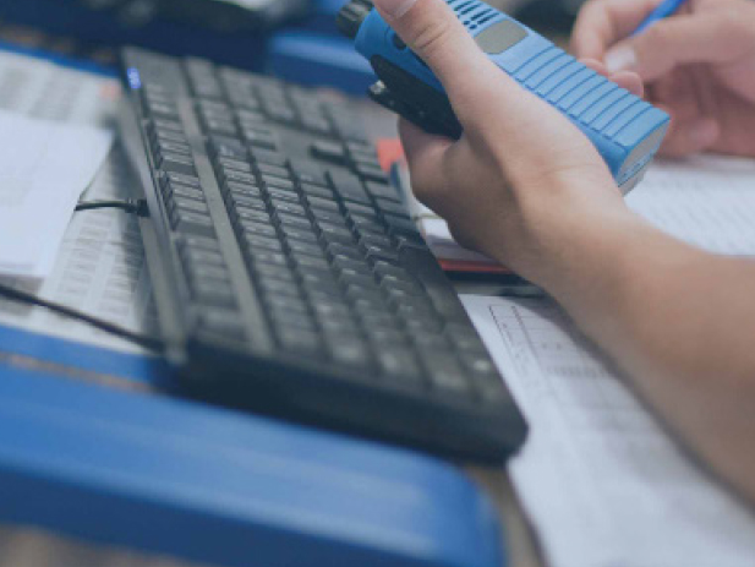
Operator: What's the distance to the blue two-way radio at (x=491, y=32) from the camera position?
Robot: That's 0.716 m.
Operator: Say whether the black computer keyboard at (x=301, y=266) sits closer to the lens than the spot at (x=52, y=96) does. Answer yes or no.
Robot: yes
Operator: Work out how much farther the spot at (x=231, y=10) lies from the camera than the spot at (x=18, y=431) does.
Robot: Just about 0.291 m.
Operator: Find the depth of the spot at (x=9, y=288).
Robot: The depth is 0.645 m.
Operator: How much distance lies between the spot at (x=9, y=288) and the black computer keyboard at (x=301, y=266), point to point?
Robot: roughly 0.126 m
